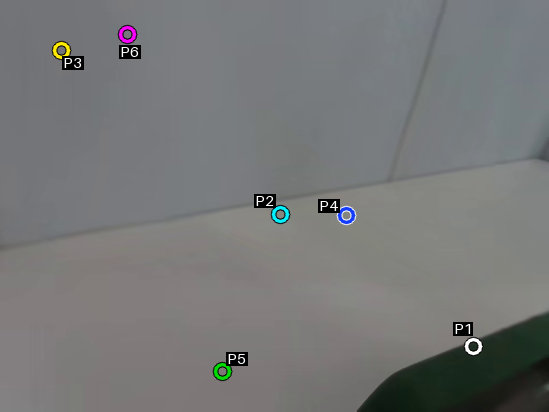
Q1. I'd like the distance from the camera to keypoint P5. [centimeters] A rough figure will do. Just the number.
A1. 27

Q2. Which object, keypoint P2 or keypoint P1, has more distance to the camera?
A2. keypoint P2

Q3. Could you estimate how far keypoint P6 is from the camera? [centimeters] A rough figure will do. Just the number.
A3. 31

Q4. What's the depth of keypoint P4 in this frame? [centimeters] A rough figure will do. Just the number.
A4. 46

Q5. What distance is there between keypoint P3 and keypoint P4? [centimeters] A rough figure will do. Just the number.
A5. 27

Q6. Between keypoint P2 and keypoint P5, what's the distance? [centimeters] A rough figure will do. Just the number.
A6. 20

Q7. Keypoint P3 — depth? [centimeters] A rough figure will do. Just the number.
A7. 29

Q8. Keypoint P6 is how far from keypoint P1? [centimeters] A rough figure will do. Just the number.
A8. 25

